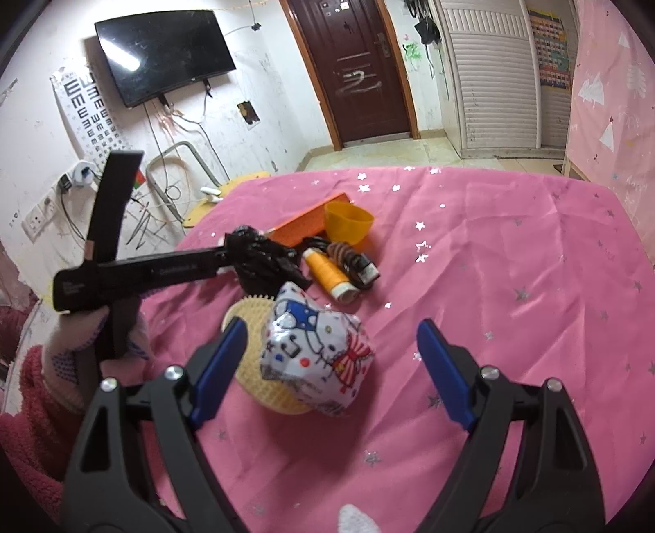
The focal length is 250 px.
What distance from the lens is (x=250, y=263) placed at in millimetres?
177

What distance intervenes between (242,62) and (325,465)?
2.239 m

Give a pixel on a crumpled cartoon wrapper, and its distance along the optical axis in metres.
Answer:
(324,349), 0.104 metres

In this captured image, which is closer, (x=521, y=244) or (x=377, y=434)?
(x=377, y=434)

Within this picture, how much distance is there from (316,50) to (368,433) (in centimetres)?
269.8

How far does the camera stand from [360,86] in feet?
6.684

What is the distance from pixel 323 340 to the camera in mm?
106

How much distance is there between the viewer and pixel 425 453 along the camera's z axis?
0.090 meters

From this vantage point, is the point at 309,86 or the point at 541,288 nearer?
the point at 541,288

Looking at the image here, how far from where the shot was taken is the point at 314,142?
251.7cm

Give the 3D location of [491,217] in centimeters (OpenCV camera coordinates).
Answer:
(14.0, -3.6, 18.8)

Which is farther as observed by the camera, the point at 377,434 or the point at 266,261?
the point at 266,261

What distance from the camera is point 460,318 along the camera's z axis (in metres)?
0.138

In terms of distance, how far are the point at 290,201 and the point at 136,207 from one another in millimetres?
922

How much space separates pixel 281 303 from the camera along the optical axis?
11.9cm

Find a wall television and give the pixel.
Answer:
[164,53]

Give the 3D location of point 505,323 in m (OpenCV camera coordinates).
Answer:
(0.106, 0.040, 0.124)

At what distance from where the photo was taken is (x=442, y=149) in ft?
6.354

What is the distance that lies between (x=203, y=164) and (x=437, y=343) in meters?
1.318
